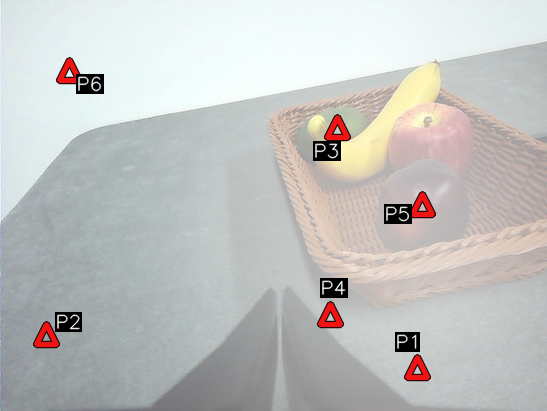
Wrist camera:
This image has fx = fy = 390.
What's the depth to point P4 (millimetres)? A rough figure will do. 268 millimetres
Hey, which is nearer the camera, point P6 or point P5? point P5
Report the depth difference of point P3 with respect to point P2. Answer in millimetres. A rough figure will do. 110 millimetres
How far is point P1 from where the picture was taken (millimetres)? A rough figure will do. 226 millimetres
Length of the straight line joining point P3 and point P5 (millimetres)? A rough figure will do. 172 millimetres
